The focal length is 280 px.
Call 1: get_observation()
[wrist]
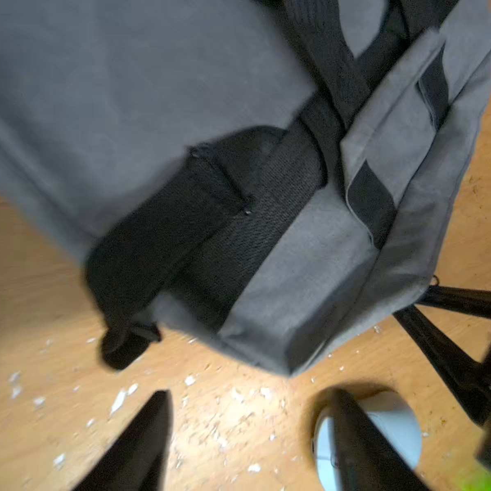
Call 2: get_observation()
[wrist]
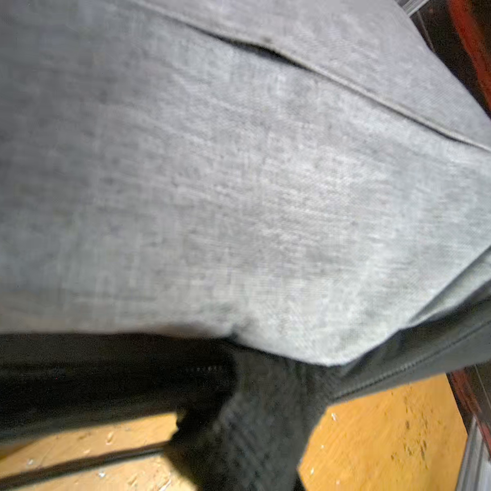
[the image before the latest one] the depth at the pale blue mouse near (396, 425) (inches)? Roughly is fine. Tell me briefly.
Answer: Roughly 9 inches from the viewpoint.
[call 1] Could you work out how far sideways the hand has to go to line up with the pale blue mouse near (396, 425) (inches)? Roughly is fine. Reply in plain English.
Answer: Roughly 5 inches to the right for the pale blue mouse near (396, 425).
